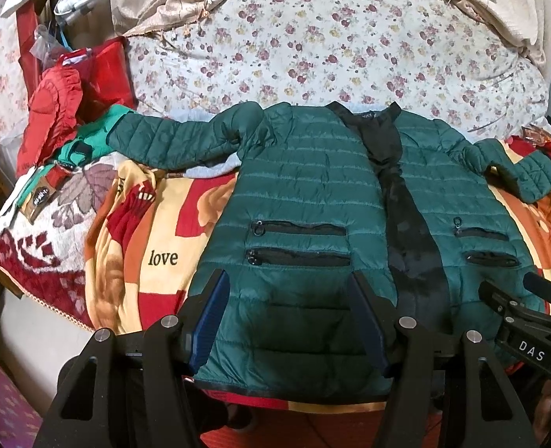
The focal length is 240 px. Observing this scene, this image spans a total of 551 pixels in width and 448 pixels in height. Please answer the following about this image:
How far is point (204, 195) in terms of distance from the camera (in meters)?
0.389

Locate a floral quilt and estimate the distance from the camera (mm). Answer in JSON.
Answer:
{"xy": [329, 47], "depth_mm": 480}

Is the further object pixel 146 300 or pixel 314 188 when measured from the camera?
pixel 314 188

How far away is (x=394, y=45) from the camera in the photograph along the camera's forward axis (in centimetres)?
44.7

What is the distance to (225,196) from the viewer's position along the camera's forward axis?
0.378 metres

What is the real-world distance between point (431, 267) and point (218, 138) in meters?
0.383

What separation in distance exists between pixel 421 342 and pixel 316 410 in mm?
258

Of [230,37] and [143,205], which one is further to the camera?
[230,37]

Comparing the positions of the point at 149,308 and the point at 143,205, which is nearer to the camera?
the point at 149,308

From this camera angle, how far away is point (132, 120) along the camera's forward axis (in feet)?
1.429

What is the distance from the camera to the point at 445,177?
0.340 m

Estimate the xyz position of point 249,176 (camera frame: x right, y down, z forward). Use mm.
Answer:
(-38, -70, 347)

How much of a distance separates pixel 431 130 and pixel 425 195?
0.695ft

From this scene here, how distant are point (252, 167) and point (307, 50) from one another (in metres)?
0.391

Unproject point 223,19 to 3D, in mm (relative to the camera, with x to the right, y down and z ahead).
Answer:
(-154, -560, 476)

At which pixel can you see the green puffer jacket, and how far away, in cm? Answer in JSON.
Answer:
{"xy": [302, 204], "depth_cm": 30.4}

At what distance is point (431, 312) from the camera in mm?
193

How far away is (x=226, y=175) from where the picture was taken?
1.405ft

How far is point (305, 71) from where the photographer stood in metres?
0.512
